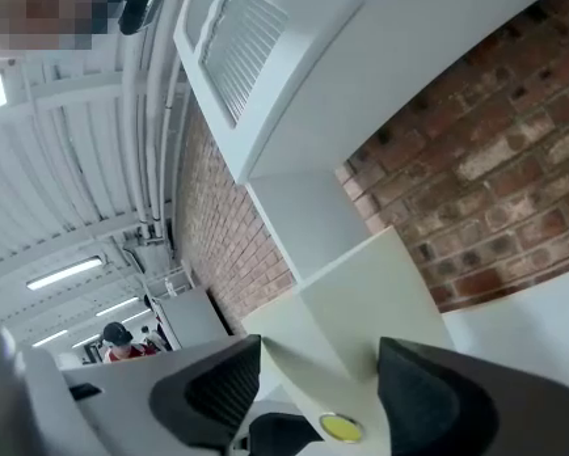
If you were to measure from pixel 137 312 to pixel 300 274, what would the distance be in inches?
197.34

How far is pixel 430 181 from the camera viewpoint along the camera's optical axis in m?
0.359

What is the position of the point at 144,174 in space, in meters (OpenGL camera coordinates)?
(-1.530, 0.587, -1.985)

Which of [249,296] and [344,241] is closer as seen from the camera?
[344,241]

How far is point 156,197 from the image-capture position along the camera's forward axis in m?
2.078

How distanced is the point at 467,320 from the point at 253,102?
0.537m

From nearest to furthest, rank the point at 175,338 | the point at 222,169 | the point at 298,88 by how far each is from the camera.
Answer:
the point at 298,88
the point at 222,169
the point at 175,338

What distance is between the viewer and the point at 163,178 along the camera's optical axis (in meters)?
1.867

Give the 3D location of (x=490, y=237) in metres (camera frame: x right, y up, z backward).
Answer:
(0.418, -0.013, -0.279)

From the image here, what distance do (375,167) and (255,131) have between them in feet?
1.083

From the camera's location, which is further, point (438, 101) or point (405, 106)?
point (405, 106)

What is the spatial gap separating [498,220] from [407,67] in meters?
0.336

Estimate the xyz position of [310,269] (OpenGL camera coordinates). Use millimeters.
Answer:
(39, -65, -304)

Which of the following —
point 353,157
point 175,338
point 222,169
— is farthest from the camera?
point 175,338

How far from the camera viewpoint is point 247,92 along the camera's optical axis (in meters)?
0.264

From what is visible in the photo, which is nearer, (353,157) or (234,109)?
(234,109)

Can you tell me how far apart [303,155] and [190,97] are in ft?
4.867

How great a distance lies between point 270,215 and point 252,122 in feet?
0.457

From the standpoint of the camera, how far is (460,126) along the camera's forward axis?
0.923 feet

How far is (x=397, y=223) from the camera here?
44.3cm

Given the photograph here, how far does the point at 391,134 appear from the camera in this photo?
0.399 metres

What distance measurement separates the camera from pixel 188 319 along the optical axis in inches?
77.58

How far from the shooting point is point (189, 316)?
78.43 inches
